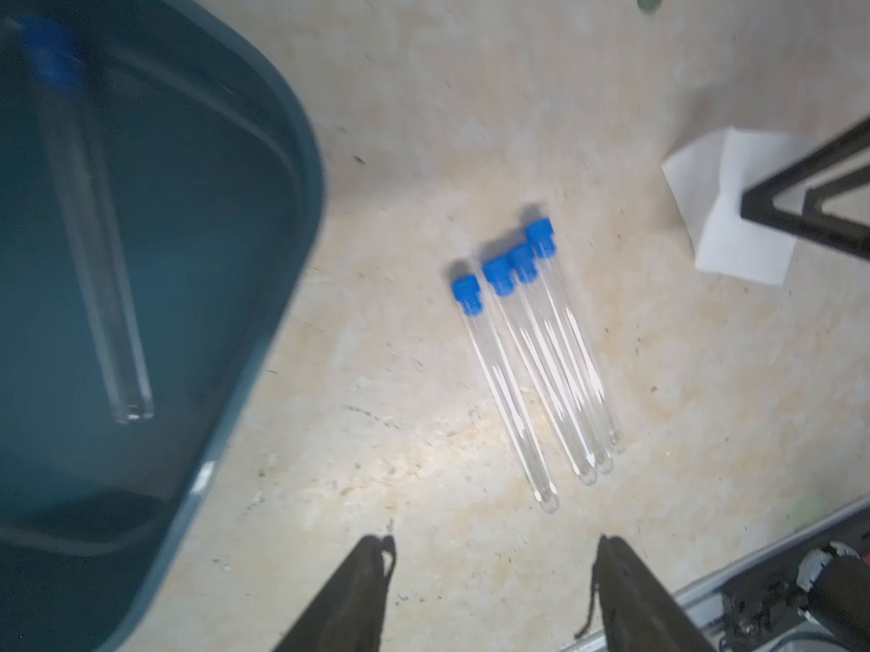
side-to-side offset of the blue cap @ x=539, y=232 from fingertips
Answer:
Right by 0.035 m
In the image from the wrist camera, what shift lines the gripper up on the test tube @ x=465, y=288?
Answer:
Left by 0.008 m / up by 0.004 m
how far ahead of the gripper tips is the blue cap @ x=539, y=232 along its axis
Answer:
0.165 m
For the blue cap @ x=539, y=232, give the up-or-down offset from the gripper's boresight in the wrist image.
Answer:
Up by 0.029 m
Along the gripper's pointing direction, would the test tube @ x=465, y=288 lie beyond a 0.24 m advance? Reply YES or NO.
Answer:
NO
